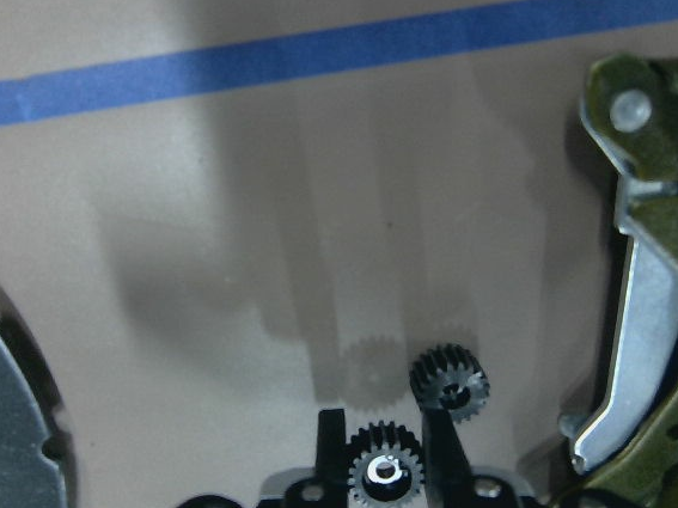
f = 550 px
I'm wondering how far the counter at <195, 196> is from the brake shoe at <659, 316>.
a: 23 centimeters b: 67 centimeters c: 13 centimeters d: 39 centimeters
c
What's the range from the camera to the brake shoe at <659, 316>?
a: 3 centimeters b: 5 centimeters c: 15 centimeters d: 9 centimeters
c
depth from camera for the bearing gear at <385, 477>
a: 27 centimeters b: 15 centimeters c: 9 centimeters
b
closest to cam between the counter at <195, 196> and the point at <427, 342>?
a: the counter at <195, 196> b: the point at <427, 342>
a
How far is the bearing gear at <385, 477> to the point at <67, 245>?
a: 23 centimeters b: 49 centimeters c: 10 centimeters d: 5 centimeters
c
